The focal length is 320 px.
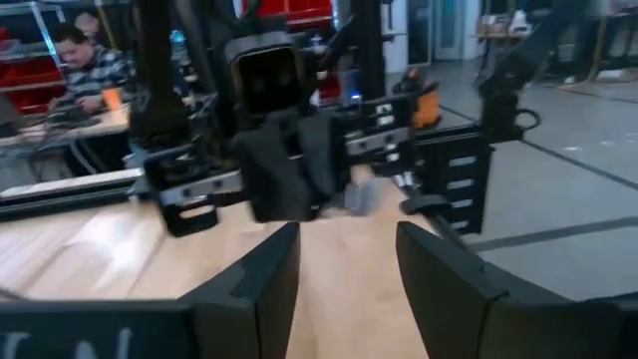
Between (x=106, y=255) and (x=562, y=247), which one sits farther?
(x=562, y=247)

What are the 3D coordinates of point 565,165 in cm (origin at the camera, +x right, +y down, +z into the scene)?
(171.4, -12.3, 224.6)

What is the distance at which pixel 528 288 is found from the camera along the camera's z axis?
62 millimetres

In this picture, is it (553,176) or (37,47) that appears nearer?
(553,176)

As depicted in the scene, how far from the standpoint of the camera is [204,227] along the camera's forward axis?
22.3 centimetres

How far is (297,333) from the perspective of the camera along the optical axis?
26.0cm

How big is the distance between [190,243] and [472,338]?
0.389m

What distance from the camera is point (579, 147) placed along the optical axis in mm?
2479

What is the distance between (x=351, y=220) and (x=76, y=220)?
429 millimetres

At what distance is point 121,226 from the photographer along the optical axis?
0.463 m

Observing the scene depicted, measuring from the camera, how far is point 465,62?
452.7cm

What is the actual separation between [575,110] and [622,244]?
99.45 inches

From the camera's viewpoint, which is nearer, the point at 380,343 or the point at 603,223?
the point at 380,343

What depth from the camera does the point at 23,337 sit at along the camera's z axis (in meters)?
0.035

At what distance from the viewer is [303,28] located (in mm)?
3719

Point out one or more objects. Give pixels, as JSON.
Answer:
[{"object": "person", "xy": [85, 54]}]

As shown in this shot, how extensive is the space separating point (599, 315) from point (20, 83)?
4.618m

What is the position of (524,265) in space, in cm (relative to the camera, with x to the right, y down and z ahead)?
(88.9, 36.4, 140.1)
